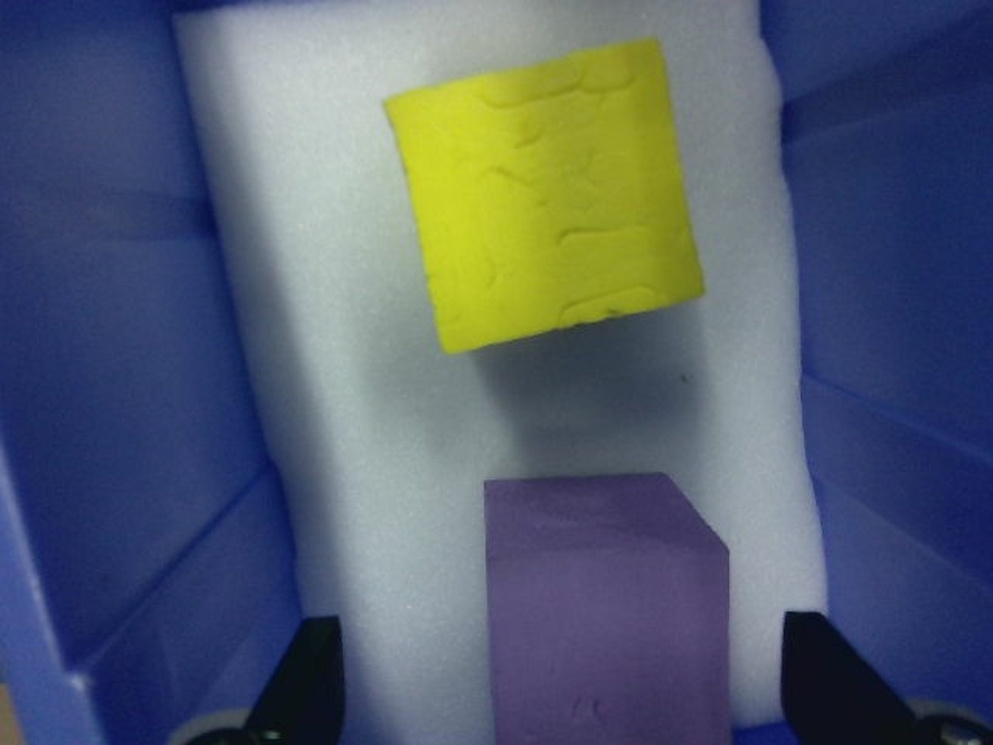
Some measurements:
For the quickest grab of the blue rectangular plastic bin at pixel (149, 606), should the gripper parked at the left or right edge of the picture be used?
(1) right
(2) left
2
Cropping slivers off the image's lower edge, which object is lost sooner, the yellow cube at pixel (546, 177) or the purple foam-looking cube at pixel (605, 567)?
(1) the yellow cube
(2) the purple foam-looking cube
2
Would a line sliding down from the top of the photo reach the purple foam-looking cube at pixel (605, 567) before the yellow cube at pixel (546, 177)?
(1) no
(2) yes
1
